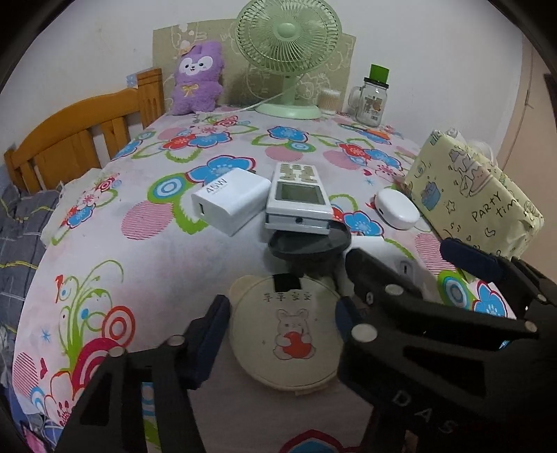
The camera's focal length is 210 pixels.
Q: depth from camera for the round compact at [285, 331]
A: roughly 11.4 centimeters
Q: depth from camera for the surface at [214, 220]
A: roughly 16.8 centimeters
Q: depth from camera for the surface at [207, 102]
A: roughly 42.5 centimeters
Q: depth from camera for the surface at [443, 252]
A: roughly 13.3 centimeters
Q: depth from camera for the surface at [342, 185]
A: roughly 24.0 centimeters
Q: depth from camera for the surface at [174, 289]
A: roughly 13.1 centimeters
